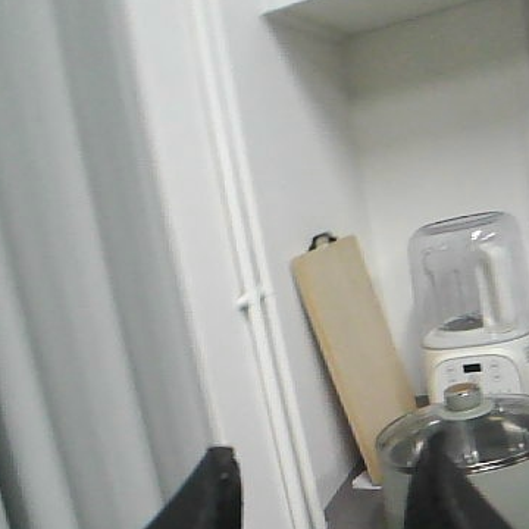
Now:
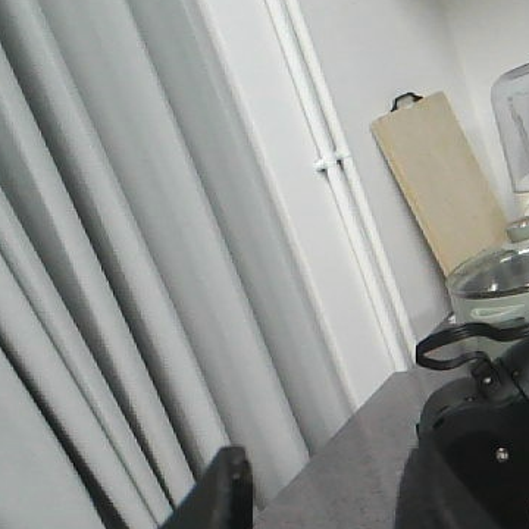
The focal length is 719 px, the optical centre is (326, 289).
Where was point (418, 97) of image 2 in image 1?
[332, 238]
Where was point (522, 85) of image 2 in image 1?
[440, 242]
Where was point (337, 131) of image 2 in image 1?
[262, 267]
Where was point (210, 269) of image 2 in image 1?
[113, 417]
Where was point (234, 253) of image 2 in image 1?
[140, 396]
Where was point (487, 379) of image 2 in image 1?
out of view
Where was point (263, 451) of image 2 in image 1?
out of view
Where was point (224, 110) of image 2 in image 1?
[147, 226]
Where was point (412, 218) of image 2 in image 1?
[322, 364]
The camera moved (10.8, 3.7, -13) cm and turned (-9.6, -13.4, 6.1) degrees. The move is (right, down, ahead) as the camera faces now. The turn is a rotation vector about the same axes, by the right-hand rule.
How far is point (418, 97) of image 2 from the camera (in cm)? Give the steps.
Match in image 1: (332, 238)
Lens distortion: small
With the camera's turn undone = (332, 238) rotated by (9.6, 13.4, -6.1) degrees = (494, 101)
Shift in x = 494 - 418 = 76 px
Pixels from centre = 494 - 326 = 168 px
Depth = (focal length * move right - pixels from centre * move ahead) / shift = (719 * 10.8 - 168 * (-13)) / 76 = (7765.2 - (-2184)) / 76 = 9949.2 / 76 = 130.9 cm
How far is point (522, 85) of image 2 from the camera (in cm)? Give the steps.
Match in image 1: (440, 242)
Lens distortion: small
With the camera's turn undone = (440, 242) rotated by (9.6, 13.4, -6.1) degrees = (615, 88)
Shift in x = 615 - 522 = 93 px
Pixels from centre = 615 - 326 = 289 px
Depth = (focal length * move right - pixels from centre * move ahead) / shift = (719 * 10.8 - 289 * (-13)) / 93 = (7765.2 - (-3757)) / 93 = 11522.2 / 93 = 123.9 cm
